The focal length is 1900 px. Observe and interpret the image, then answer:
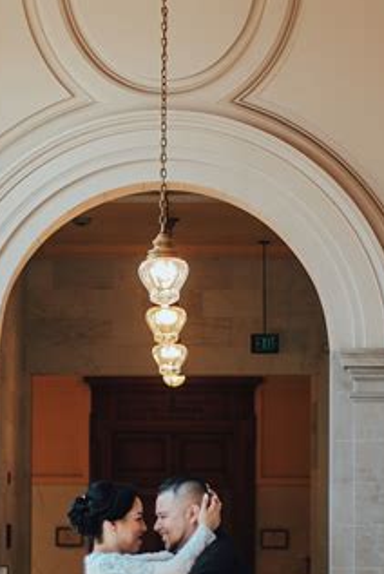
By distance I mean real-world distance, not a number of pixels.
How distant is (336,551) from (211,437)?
8642 millimetres

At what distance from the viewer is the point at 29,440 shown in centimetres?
2139

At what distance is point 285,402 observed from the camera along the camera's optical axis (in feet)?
78.8

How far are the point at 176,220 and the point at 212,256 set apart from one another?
1.50 metres

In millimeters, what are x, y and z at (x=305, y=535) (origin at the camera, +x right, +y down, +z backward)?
(1423, 3116, -23794)

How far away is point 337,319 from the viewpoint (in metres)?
15.6

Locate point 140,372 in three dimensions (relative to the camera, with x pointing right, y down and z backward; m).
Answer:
(-0.57, 0.94, -20.96)

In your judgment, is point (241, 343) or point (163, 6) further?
point (241, 343)

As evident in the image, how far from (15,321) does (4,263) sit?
485cm

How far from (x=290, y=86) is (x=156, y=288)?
4055mm

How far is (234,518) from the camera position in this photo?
23.6 metres

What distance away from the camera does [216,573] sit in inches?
266

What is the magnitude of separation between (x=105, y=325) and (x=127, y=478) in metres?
3.12

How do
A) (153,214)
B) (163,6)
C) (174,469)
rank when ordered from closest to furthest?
(163,6) < (153,214) < (174,469)

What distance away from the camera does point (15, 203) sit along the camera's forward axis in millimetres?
15620

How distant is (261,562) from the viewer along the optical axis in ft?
77.6

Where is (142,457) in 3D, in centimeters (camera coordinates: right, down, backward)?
(-62, 213, -2366)

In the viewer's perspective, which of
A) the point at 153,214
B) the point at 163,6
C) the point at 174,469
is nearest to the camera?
the point at 163,6

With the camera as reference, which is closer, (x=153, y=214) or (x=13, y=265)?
(x=13, y=265)

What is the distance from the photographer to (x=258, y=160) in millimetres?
15626

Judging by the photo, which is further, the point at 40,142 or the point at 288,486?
the point at 288,486

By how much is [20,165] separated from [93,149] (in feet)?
2.01

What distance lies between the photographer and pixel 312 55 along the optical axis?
51.8 feet
